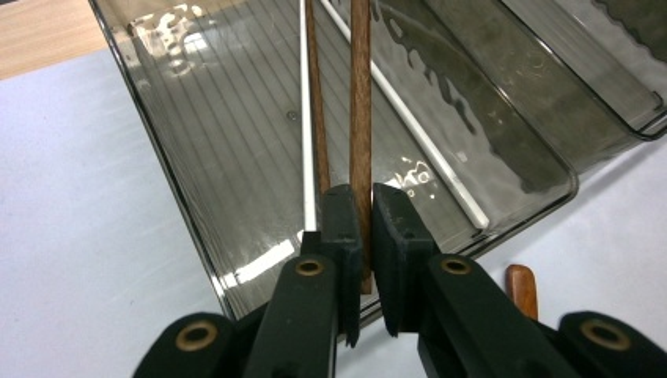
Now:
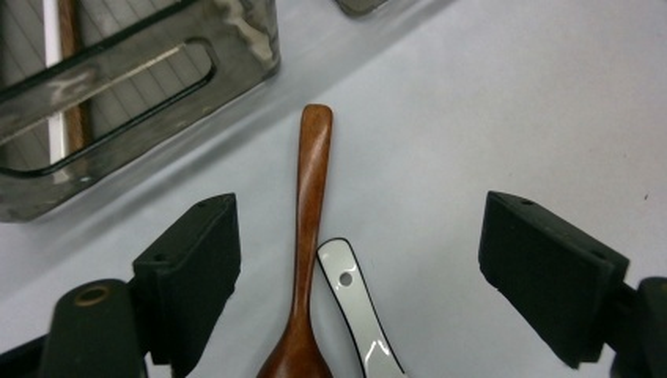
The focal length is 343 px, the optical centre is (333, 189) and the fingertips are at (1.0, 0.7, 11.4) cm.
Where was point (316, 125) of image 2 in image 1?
[525, 283]
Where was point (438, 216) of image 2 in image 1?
out of view
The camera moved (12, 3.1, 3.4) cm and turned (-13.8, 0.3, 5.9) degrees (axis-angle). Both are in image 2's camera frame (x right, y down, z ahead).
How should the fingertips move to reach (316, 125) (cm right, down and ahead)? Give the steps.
In image 1: (525, 283)
Lens distortion: small
Without the rotation = (525, 283) rotated by (13.8, -0.3, -5.9) degrees = (521, 179)
Shift in x = 521 - 316 = 205 px
Pixels from centre = 521 - 333 = 188 px
Depth = (focal length · move right - pixels from centre · move ahead) / shift = (343 · 12 - 188 · 3.4) / 205 = (4116 - 639.2) / 205 = 3476.8 / 205 = 17.0 cm
Right of the camera = (x - centre x) · depth / focal length = (316 - 333) · 17.0 / 343 = -0.8 cm
Down from the camera = (y - centre y) · depth / focal length = (125 - 189) · 17.0 / 343 = -3.2 cm
From the fingertips = (right, down, depth) - fingertips = (-0.8, -3.2, 17.0) - (1.0, 0.7, 11.4) = (-1.8, -3.9, 5.6) cm
Is that point where the fingertips would close? no
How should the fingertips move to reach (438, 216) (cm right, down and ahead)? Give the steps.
In image 1: out of view, so can't triangulate
Depth by eye ≈ 17.9 cm
Right of the camera = (x - centre x) · depth / focal length = (438 - 333) · 17.9 / 343 = 5.5 cm
Down from the camera = (y - centre y) · depth / focal length = (216 - 189) · 17.9 / 343 = 1.4 cm
From the fingertips = (right, down, depth) - fingertips = (5.5, 1.4, 17.9) - (1.0, 0.7, 11.4) = (4.5, 0.7, 6.5) cm
Is that point where the fingertips would close? no
